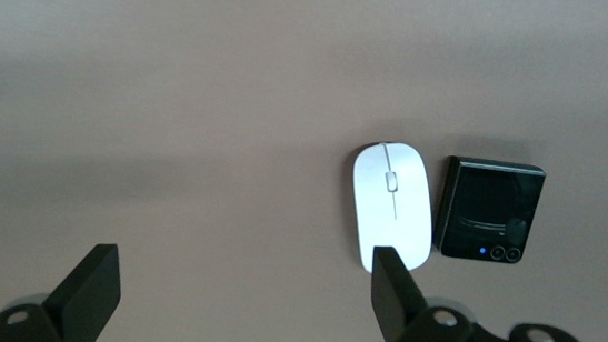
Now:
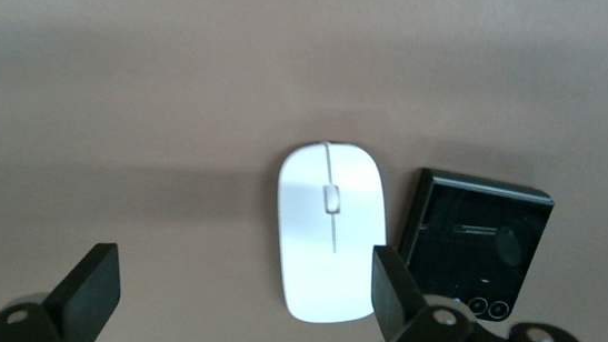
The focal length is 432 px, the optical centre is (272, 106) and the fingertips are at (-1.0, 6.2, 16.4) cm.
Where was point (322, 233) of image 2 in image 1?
[386, 206]
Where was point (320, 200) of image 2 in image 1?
[383, 183]
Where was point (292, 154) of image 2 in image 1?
[360, 153]
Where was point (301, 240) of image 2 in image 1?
[372, 211]
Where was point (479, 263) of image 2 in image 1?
[497, 221]
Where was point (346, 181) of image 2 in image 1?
[400, 168]
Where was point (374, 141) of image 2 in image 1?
[415, 139]
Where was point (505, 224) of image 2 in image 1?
[512, 192]
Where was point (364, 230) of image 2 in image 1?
[415, 201]
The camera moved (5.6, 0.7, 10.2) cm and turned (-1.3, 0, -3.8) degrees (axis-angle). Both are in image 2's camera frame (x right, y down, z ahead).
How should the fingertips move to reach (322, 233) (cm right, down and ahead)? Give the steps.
In image 1: (386, 206)
Lens distortion: small
Corrected for the turn = (386, 206) rotated by (1.3, 0, 3.8) degrees = (379, 203)
Parallax in x = 379 - 322 = 57 px
Pixels from centre = 379 - 272 = 107 px
Depth = (focal length · move right - pixels from centre · move ahead) / parallax = (432 · 5.6 - 107 · 10.2) / 57 = (2419.2 - 1091.4) / 57 = 1327.8 / 57 = 23.3 cm
Right of the camera = (x - centre x) · depth / focal length = (322 - 272) · 23.3 / 432 = 2.7 cm
Down from the camera = (y - centre y) · depth / focal length = (233 - 106) · 23.3 / 432 = 6.8 cm
Offset = (right, down, depth) - fingertips = (2.7, 6.8, 23.3) - (-1.0, 6.2, 16.4) = (3.7, 0.6, 6.9) cm
Between the fingers? no
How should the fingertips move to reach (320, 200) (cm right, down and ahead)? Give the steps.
In image 1: (383, 183)
Lens distortion: small
Corrected for the turn = (383, 183) rotated by (1.3, 0, 3.8) degrees = (378, 180)
Parallax in x = 378 - 320 = 58 px
Pixels from centre = 378 - 272 = 106 px
Depth = (focal length · move right - pixels from centre · move ahead) / parallax = (432 · 5.6 - 106 · 10.2) / 58 = (2419.2 - 1081.2) / 58 = 1338 / 58 = 23.1 cm
Right of the camera = (x - centre x) · depth / focal length = (320 - 272) · 23.1 / 432 = 2.6 cm
Down from the camera = (y - centre y) · depth / focal length = (200 - 106) · 23.1 / 432 = 5.0 cm
Offset = (right, down, depth) - fingertips = (2.6, 5.0, 23.1) - (-1.0, 6.2, 16.4) = (3.6, -1.2, 6.7) cm
Between the fingers? no
